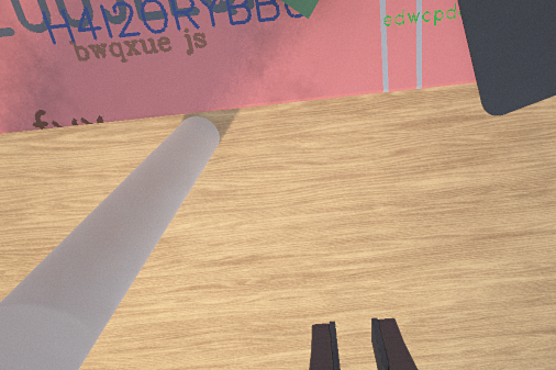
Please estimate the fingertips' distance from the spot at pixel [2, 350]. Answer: 321 millimetres
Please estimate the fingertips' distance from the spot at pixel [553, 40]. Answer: 198 millimetres
